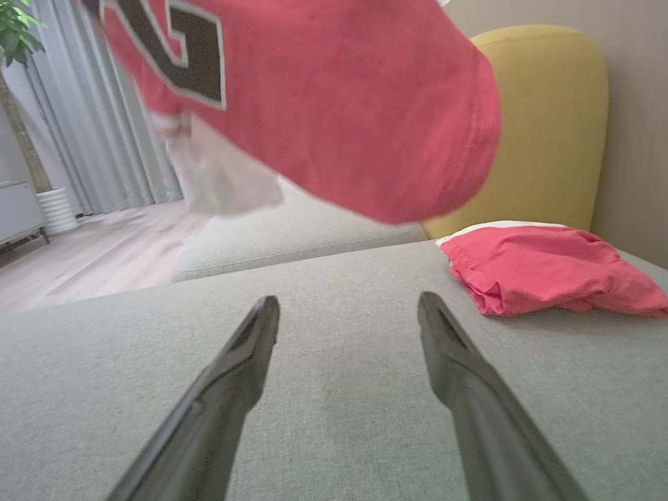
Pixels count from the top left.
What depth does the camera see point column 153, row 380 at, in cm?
about 29.1 centimeters
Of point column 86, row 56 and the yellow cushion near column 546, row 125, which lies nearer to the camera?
the yellow cushion near column 546, row 125
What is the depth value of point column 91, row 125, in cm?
about 356.9 centimeters
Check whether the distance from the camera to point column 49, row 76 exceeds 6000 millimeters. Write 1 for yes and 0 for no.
0
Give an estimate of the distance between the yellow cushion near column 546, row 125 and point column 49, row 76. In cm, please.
about 442.9 centimeters
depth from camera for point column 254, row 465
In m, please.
about 0.209 meters
